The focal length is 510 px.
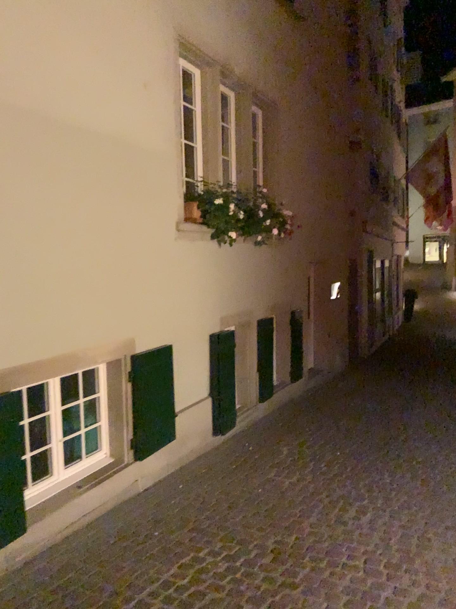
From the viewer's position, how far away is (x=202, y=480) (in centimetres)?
419

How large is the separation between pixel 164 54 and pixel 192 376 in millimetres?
2882

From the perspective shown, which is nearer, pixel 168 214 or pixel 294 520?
pixel 294 520

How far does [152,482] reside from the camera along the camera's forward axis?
411 centimetres

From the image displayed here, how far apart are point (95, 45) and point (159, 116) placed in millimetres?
881

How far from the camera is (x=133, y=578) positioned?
2.78 metres

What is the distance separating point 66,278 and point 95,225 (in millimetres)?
462

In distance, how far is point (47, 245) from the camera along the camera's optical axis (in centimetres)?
315

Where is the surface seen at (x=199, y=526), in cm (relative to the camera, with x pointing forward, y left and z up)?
(341, 19, -153)

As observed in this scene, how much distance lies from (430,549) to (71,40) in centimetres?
395

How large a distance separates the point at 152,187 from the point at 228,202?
925 mm

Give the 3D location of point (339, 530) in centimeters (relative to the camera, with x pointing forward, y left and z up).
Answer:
(335, -75, -154)

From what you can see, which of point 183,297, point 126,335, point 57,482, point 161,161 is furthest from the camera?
point 183,297

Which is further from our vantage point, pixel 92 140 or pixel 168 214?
pixel 168 214

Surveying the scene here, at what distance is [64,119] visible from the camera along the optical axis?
10.7 ft

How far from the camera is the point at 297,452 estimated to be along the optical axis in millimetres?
4801

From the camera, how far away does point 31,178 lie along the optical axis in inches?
118

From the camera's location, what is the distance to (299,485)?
4078mm

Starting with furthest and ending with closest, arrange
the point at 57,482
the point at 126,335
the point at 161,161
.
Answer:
the point at 161,161 → the point at 126,335 → the point at 57,482

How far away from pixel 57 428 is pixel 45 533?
26.1 inches

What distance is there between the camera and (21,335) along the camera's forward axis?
9.82 feet

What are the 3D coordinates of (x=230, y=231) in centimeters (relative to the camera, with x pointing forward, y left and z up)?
(477, -3, 63)

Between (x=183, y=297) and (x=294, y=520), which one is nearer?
(x=294, y=520)
